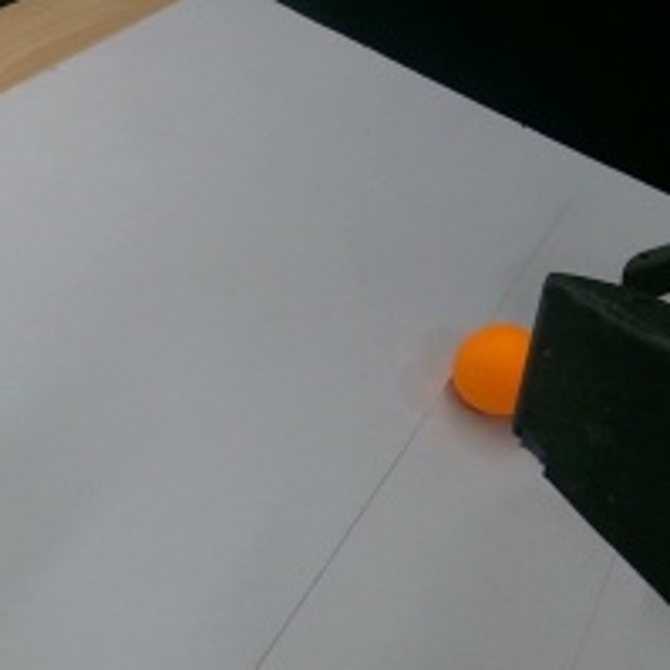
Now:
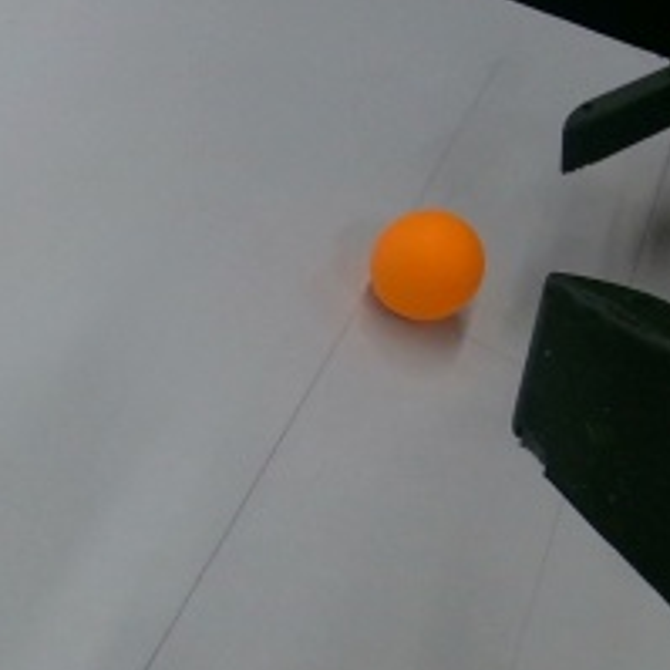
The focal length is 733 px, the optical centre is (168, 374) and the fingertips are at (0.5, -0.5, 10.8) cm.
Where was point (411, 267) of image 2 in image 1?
[488, 369]
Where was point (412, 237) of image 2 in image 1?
[489, 345]
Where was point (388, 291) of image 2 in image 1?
[467, 387]
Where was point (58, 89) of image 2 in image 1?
[197, 194]
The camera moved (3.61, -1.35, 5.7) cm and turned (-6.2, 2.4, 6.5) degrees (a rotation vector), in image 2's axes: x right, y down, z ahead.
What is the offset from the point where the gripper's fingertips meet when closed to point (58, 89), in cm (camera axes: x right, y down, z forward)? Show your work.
Match in image 1: (197, 194)
Lens distortion: small
Without the rotation = (197, 194) rotated by (6.2, -2.4, -6.5) degrees = (141, 107)
Parallax in x = 141 - 58 = 83 px
Pixels from centre = 141 - 168 = -27 px
Depth = (focal length · move right - pixels from centre · move ahead) / parallax = (733 · 3.61 - (-27) · 5.7) / 83 = (2646.13 - (-153.9)) / 83 = 2800.03 / 83 = 33.7 cm
Right of the camera = (x - centre x) · depth / focal length = (58 - 168) · 33.7 / 733 = -5.1 cm
Down from the camera = (y - centre y) · depth / focal length = (89 - 374) · 33.7 / 733 = -13.1 cm
From the fingertips = (right, down, depth) - fingertips = (-5.1, -13.1, 33.7) - (0.5, -0.5, 10.8) = (-5.6, -12.6, 22.9) cm
Between the fingers? no
